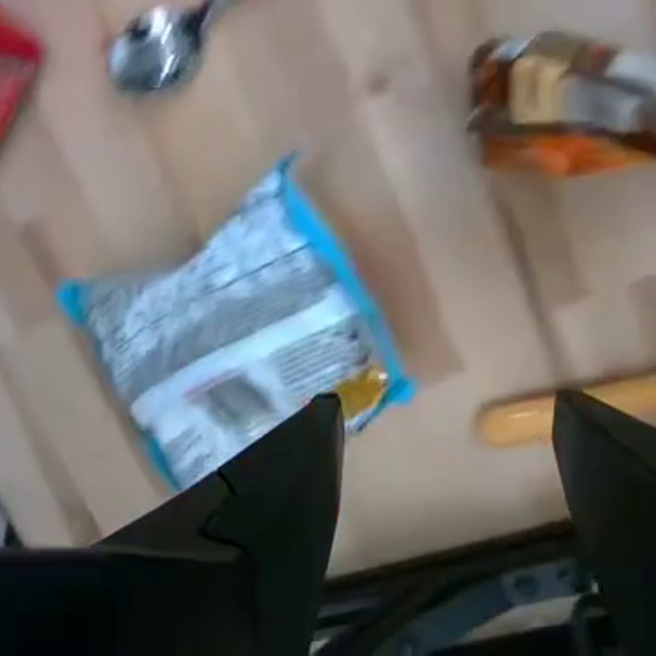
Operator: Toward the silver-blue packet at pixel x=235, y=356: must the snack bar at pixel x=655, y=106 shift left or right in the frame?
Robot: left
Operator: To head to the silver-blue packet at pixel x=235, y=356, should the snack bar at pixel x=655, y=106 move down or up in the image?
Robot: down
